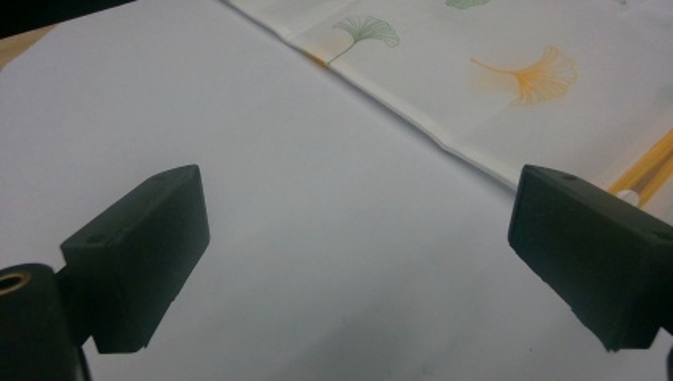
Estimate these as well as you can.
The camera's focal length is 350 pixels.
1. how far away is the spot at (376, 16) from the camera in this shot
11.4 inches.
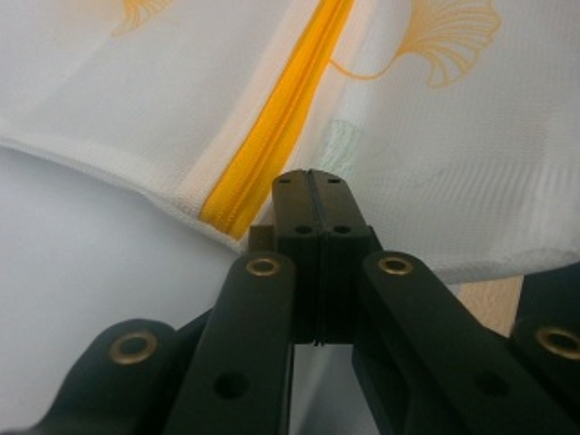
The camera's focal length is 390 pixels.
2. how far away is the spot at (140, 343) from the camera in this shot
2.4 inches.
